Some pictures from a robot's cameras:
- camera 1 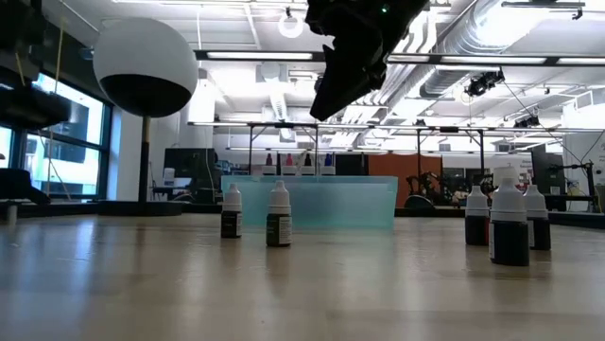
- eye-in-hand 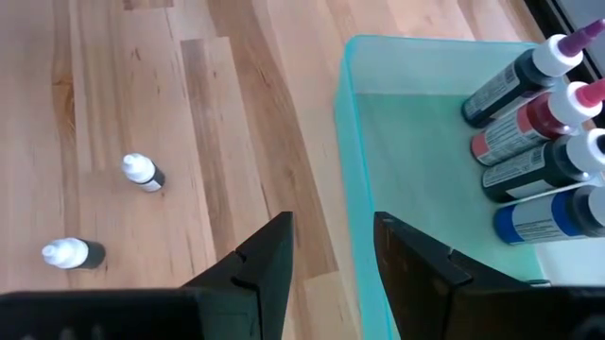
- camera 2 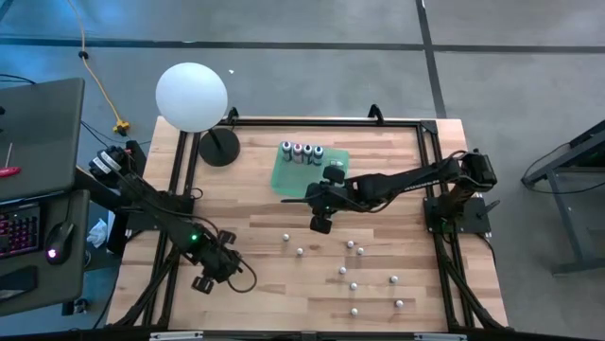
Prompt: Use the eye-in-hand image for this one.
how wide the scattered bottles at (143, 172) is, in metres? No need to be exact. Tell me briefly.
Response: Around 0.02 m, I'd say.

